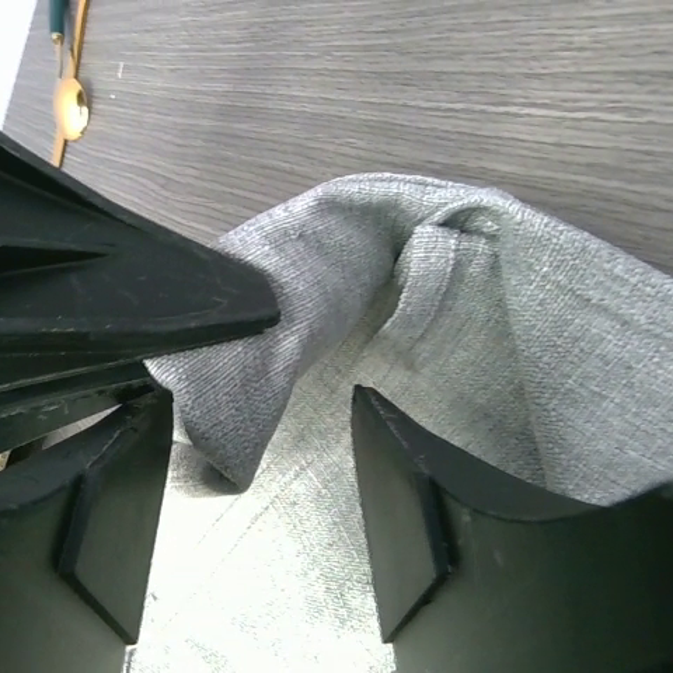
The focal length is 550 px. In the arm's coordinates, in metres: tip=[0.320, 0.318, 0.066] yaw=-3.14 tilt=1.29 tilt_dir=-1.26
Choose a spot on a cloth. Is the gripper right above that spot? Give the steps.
Cloth: pixel (544, 351)
Where the gripper would land: (258, 402)
Gap right in the image ≈ 0.062 m
Gap up in the image ≈ 0.010 m
Image right, in the arm's axes = (cos(yaw), sin(yaw)) = (cos(-3.14), sin(-3.14)) = (-1.000, -0.002)
Image up, in the arm's axes = (-sin(yaw), cos(yaw)) = (0.002, -1.000)
Move = gap right × image right + gap up × image up = 0.062 × (-1.000, -0.002) + 0.010 × (0.002, -1.000) = (-0.062, -0.010) m
New position = tip + move = (0.320, 0.318) + (-0.062, -0.010) = (0.258, 0.308) m
Distance to move = √((-0.062)² + (-0.010)²) = 0.063 m
Lined up (within 0.02 m)? 0.063 ≥ 0.02, so no
